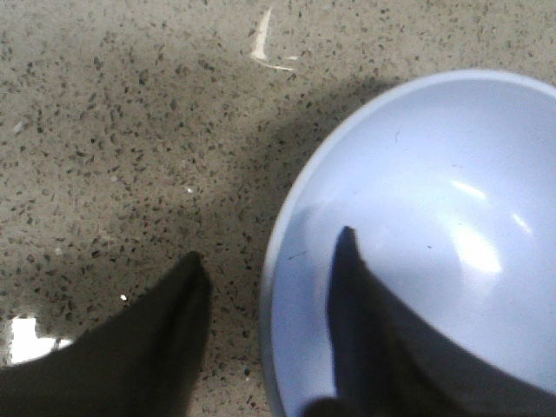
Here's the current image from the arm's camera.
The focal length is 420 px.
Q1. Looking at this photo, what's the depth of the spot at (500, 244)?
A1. 16.7 centimeters

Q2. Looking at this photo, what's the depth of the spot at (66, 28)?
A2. 15.2 centimeters

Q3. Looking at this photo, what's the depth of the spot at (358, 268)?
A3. 11.1 centimeters

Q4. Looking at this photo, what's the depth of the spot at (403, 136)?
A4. 14.2 centimeters

